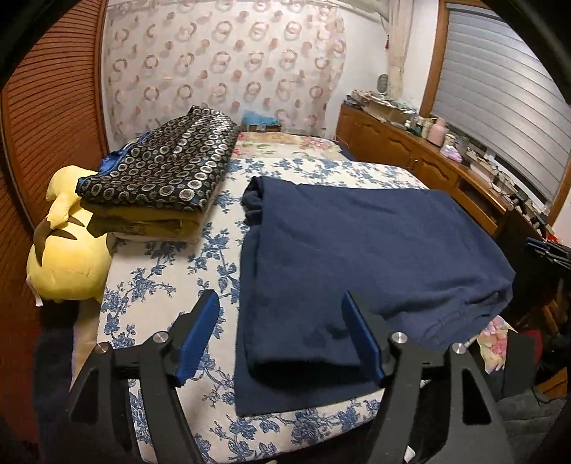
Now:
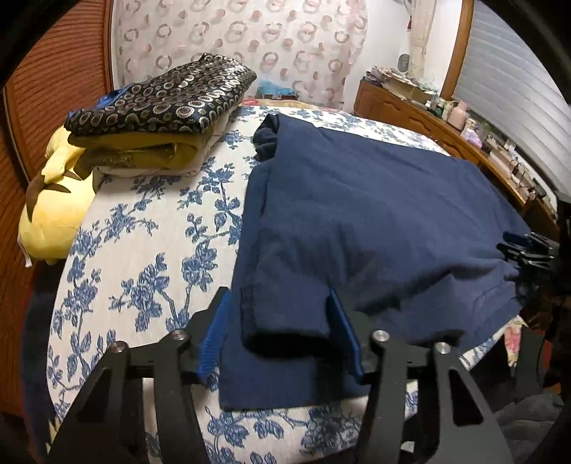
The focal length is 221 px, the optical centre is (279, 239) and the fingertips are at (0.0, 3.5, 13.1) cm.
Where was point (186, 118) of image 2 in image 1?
[188, 201]
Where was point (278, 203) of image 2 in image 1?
[267, 266]
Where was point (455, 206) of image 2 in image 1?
[422, 243]
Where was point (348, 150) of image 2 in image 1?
[324, 205]
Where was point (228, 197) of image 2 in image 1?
[226, 262]
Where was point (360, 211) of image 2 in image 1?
[334, 265]
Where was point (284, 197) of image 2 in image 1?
[271, 259]
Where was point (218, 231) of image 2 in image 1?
[222, 292]
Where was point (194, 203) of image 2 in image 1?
[201, 269]
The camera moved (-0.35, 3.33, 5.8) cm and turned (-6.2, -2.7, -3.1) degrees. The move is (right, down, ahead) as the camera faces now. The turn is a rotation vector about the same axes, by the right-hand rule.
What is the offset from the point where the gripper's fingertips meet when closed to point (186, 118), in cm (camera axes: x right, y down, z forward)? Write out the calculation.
Match in image 1: (188, 201)
Lens distortion: too large to triangulate
Depth by eye ≈ 14.9 cm
Right of the camera ≈ -7.6 cm
Down from the camera ≈ -9.9 cm
From the fingertips = (right, down, depth) - fingertips = (-7.6, -9.9, 14.9) - (0.0, 3.5, 13.1) = (-7.6, -13.4, 1.8) cm
Between the fingers? no
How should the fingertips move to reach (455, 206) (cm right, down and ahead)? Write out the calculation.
Match in image 1: (422, 243)
Lens distortion: too large to triangulate
Depth by eye ≈ 22.1 cm
Right of the camera ≈ 23.2 cm
Down from the camera ≈ -4.4 cm
From the fingertips = (right, down, depth) - fingertips = (23.2, -4.4, 22.1) - (0.0, 3.5, 13.1) = (23.2, -7.9, 9.0) cm
Between the fingers? no
